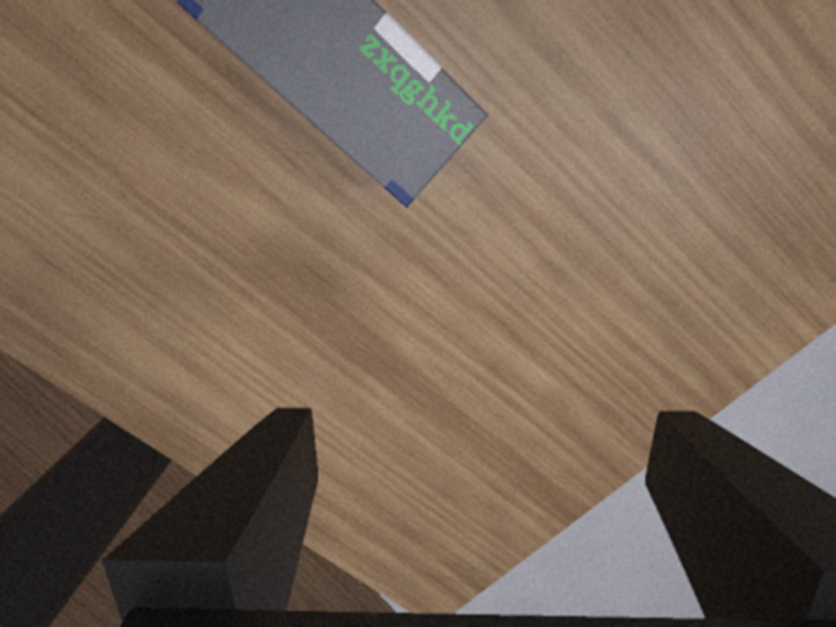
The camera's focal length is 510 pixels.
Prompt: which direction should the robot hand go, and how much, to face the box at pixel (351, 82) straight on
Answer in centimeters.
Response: left: 3.6 centimeters, then up: 7.0 centimeters

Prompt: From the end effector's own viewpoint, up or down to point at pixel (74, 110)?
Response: up

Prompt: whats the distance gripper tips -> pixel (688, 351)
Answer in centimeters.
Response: 18.2 centimeters

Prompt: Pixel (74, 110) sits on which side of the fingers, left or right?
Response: left

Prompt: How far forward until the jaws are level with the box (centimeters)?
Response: 8.7 centimeters

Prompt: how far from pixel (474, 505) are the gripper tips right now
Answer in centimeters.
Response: 19.6 centimeters

